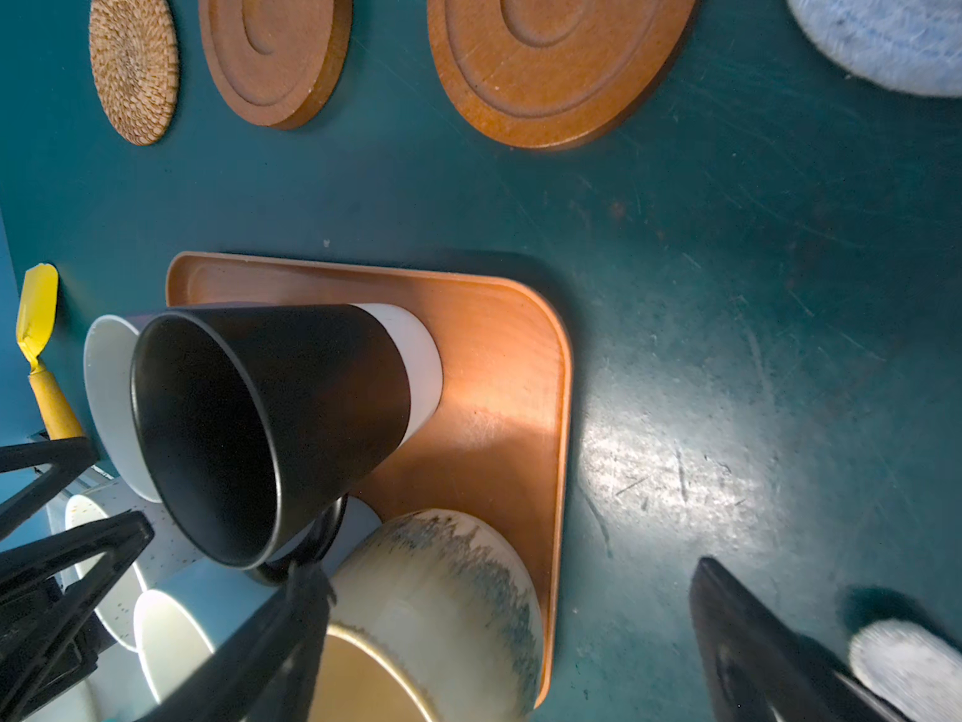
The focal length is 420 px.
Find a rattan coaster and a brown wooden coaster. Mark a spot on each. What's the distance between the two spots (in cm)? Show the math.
Rattan coaster: at (132, 35), depth ≈ 28.5 cm
Brown wooden coaster: at (548, 68), depth ≈ 16.5 cm
Gap in the image plane ≈ 28.6 cm
Depth gap = 28.5 - 16.5 = 12.0 cm
Distance = √(gap in the image plane² + depth gap²) = √(28.6² + 12.0²) = 31.0 cm
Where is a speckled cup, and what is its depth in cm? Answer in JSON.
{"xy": [431, 659], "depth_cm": 14.1}
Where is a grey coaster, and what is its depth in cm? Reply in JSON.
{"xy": [947, 48], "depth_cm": 11.7}
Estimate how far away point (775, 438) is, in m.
0.16
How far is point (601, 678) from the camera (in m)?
0.21
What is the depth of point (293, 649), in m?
0.08
